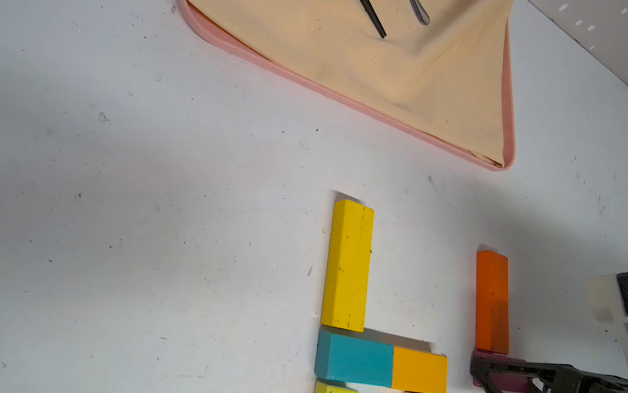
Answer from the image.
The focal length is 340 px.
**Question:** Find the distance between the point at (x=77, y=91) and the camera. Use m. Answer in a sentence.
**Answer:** The camera depth at the point at (x=77, y=91) is 0.189 m.

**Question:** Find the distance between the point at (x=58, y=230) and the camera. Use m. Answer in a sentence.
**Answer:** The camera depth at the point at (x=58, y=230) is 0.167 m.

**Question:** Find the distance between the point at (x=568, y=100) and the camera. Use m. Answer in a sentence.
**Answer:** The camera depth at the point at (x=568, y=100) is 0.568 m.

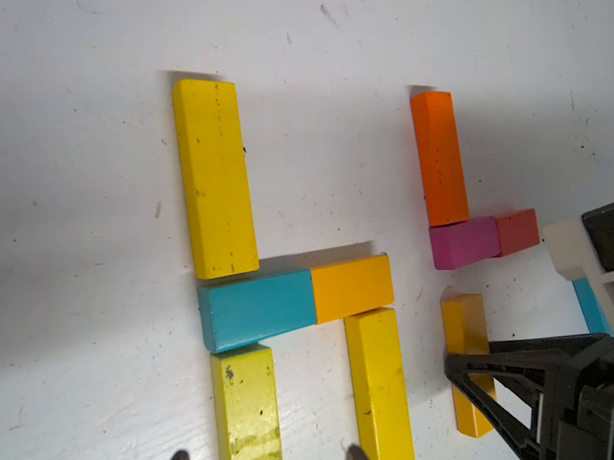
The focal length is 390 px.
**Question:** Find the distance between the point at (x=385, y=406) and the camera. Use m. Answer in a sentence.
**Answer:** The camera depth at the point at (x=385, y=406) is 0.232 m.

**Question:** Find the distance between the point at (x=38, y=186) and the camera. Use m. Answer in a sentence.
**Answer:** The camera depth at the point at (x=38, y=186) is 0.152 m.

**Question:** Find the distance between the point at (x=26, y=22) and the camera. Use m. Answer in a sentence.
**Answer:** The camera depth at the point at (x=26, y=22) is 0.156 m.

